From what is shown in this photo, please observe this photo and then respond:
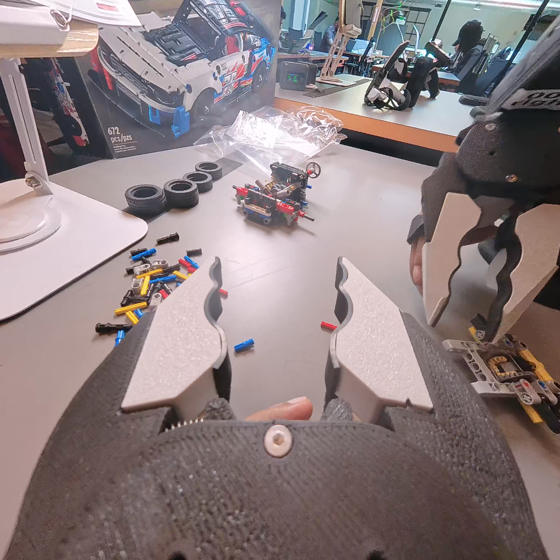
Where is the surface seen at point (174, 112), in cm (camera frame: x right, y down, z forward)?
(-18.9, -30.1, 42.3)

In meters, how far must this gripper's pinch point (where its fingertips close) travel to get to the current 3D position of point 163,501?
0.125

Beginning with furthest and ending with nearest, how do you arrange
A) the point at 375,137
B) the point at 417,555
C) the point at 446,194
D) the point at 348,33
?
the point at 348,33 > the point at 375,137 > the point at 446,194 > the point at 417,555

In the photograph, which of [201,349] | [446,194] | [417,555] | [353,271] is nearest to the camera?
[417,555]

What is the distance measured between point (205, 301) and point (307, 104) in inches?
25.96

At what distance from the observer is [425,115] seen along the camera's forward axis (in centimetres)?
65.3

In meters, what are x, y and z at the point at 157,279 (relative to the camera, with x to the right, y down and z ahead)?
(-0.115, 0.000, 0.220)

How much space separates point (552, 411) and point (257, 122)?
536 millimetres

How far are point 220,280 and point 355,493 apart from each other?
0.109 metres

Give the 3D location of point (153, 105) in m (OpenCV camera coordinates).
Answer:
(-0.212, -0.294, 0.395)

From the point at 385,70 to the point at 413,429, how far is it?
85.1 centimetres

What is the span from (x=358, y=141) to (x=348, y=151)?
6.5cm

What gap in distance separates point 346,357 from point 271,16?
652 millimetres

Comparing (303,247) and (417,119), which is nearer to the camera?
(303,247)

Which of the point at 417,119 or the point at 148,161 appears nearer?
the point at 148,161

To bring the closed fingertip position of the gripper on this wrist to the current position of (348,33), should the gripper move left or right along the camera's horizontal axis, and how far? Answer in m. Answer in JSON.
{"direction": "right", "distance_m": 0.253}

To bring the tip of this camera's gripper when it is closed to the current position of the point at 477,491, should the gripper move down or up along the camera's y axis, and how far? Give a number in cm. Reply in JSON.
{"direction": "down", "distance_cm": 5.6}

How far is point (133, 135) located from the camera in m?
0.399

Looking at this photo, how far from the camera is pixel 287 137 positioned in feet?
1.535

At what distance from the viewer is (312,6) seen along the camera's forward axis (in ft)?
14.565

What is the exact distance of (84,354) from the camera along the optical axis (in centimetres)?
17.1

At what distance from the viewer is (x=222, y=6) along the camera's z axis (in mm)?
388

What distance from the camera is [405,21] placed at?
4241 millimetres

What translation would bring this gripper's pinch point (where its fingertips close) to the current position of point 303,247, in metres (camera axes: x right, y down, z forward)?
(0.028, -0.026, 0.135)

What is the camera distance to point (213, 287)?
103 mm

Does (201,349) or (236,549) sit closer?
(236,549)

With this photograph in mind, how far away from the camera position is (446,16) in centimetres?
379.9
